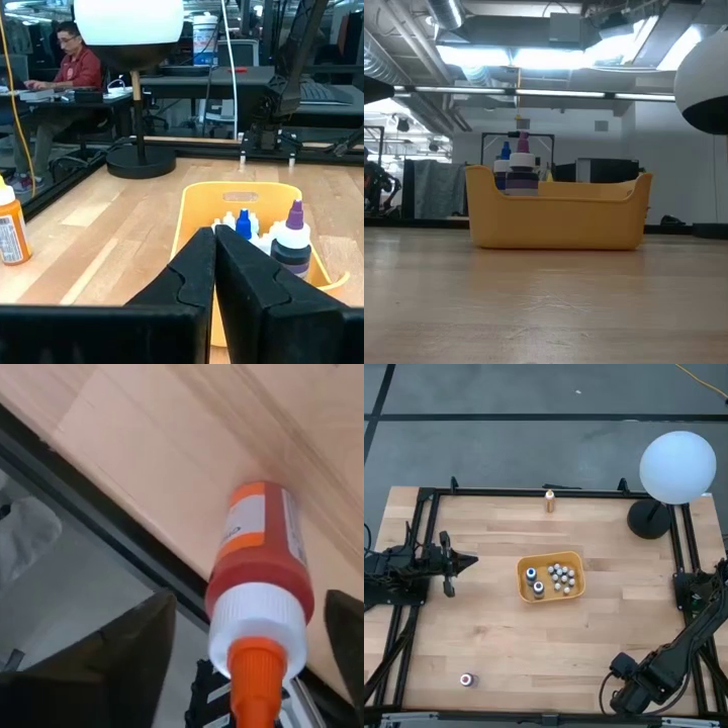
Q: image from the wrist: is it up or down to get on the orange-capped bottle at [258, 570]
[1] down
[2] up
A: 2
